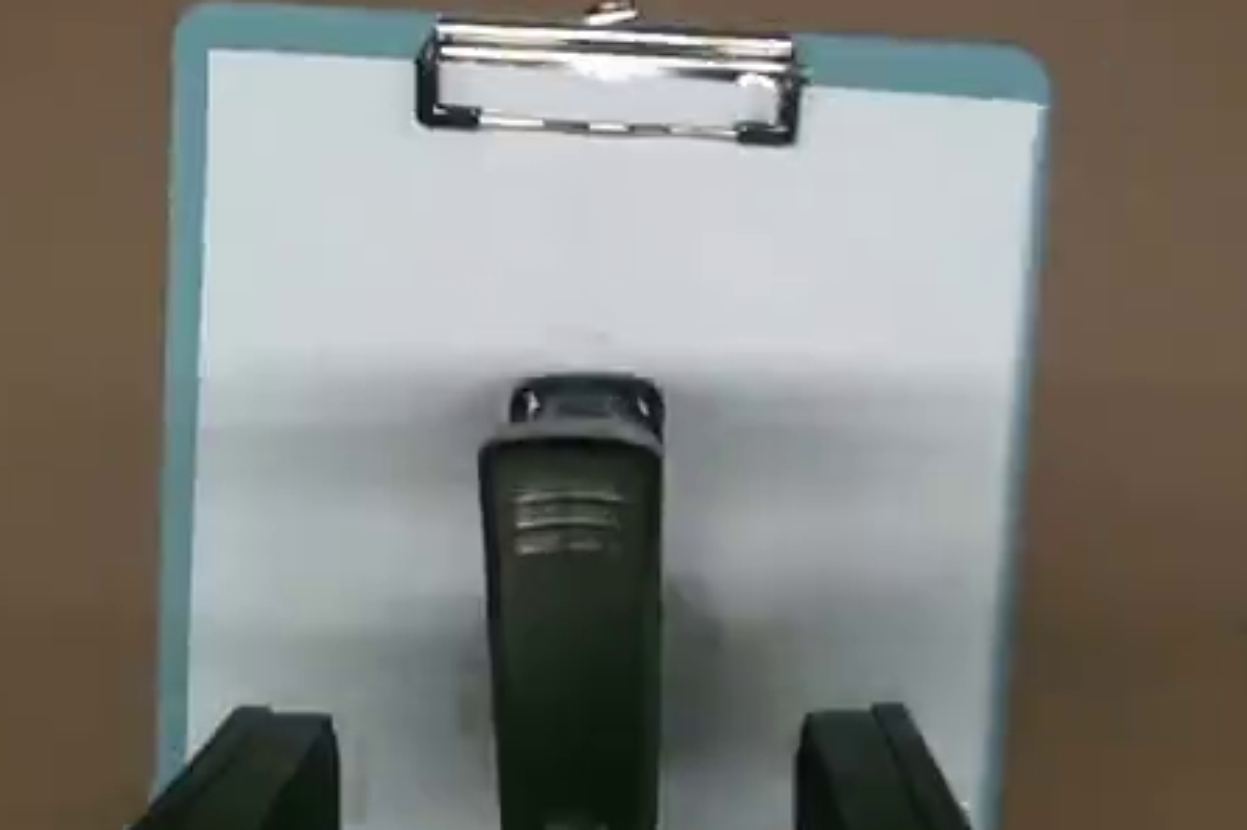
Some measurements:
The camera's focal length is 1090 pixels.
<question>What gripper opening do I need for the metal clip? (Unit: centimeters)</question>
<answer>About 3.2 cm.</answer>
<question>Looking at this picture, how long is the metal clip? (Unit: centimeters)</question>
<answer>About 9.6 cm.</answer>
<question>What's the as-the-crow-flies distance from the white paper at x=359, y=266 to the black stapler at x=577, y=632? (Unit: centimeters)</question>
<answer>About 11.9 cm.</answer>
